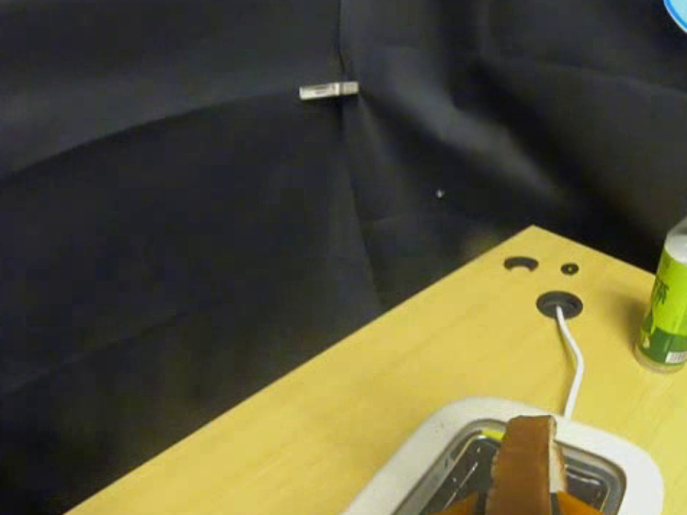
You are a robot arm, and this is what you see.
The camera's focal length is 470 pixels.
**Question:** Depth reading at the light wooden table at (279, 450)?
a) 38.3 centimeters
b) 79.6 centimeters
c) 55.3 centimeters
**Answer:** a) 38.3 centimeters

**Question:** Give the depth of the surface at (311, 126) relative to the camera.
a) 80.1 centimeters
b) 143.3 centimeters
c) 256.1 centimeters
**Answer:** a) 80.1 centimeters

**Question:** Please compare the surface at (663, 80) and the surface at (278, 365) and say which is nearer to the camera.
a) the surface at (278, 365)
b) the surface at (663, 80)
**Answer:** b) the surface at (663, 80)

